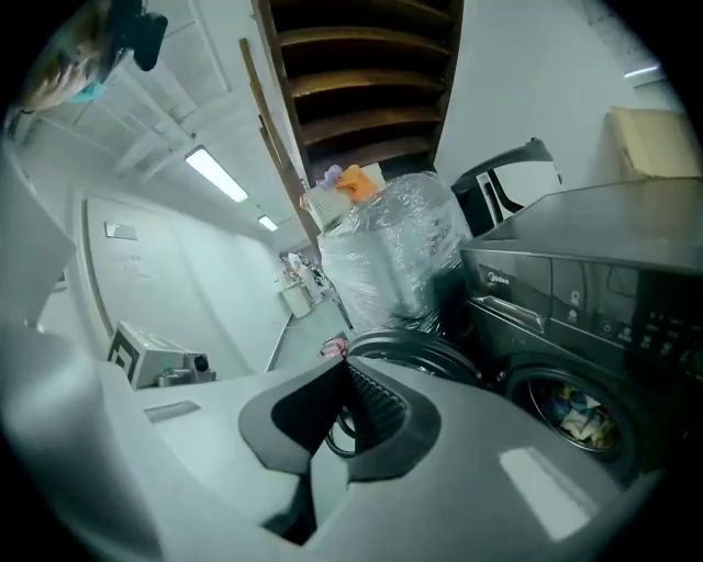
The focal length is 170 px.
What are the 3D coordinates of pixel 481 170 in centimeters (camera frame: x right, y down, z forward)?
(69.8, -56.9, 64.3)

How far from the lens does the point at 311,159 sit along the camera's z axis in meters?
0.969

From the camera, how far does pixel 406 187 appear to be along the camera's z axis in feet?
1.470

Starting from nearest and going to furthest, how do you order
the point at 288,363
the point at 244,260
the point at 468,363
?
the point at 468,363 < the point at 288,363 < the point at 244,260

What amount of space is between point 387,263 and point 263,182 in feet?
9.439

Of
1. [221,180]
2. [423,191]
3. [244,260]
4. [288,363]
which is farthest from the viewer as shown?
[244,260]

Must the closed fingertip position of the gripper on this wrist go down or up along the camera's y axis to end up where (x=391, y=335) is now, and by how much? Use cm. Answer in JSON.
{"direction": "down", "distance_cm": 9.8}

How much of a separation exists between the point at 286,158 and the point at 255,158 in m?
1.095

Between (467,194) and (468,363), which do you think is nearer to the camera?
(468,363)

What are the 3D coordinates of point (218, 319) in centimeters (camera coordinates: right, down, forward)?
(-128.3, 40.6, 135.8)

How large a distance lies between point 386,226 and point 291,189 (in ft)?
3.762

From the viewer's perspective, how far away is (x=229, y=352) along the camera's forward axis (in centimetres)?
128.6

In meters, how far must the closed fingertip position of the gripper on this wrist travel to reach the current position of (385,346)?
0.365

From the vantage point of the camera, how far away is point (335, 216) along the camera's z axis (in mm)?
616

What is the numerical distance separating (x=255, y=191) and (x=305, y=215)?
6.648 ft

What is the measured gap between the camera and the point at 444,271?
484 mm

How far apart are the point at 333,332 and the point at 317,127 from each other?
217.7 cm

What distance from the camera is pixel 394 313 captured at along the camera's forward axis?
519 mm

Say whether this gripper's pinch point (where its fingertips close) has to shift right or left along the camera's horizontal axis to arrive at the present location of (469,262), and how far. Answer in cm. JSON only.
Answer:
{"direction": "right", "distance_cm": 26.4}

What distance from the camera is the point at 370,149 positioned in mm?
1075

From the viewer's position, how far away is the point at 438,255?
0.472m

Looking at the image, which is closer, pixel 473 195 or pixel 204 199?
pixel 473 195

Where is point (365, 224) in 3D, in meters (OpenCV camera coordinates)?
(0.047, -0.156, 0.463)

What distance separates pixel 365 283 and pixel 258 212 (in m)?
3.653

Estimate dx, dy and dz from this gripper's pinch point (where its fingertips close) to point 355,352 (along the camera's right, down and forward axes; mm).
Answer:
(27, 187, 402)

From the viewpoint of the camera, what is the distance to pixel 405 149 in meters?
1.132

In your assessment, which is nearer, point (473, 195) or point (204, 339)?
point (473, 195)
